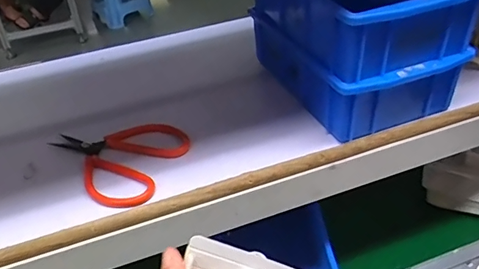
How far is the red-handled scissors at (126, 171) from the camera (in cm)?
40.9
